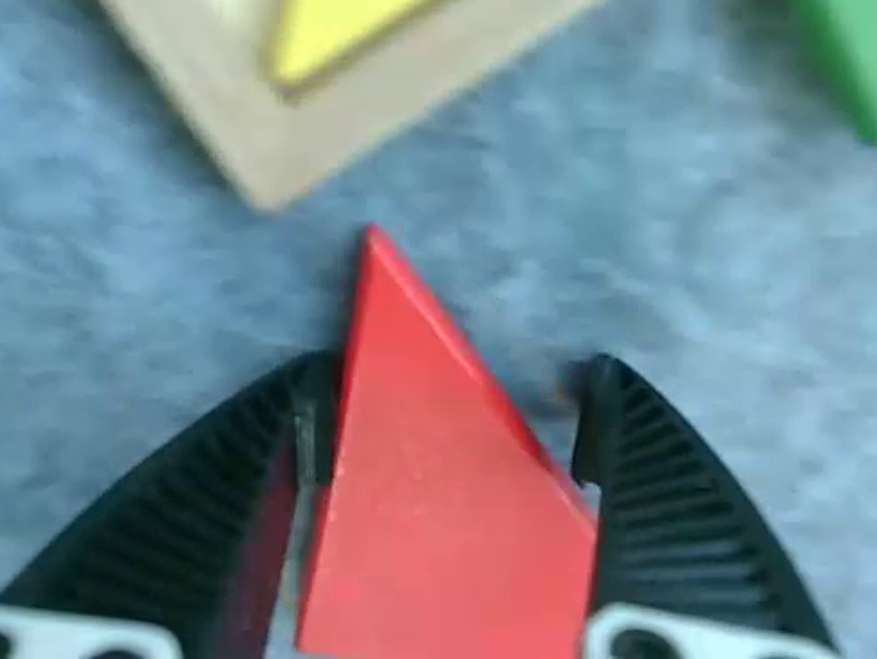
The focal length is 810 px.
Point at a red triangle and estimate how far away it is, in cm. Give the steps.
Position in the image: (457, 537)
Edge pixels: (339, 440), (569, 479)
Apparent size = sqrt((569 - 339)^2 + (479 - 440)^2) = 233 px
Physical size: about 3.2 cm
Distance from the camera = focal length * physical size / apparent size = 810 * 3.2 / 233 = 11.1 cm
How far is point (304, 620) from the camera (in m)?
0.122
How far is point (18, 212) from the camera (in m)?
0.109
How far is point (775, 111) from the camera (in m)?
0.107
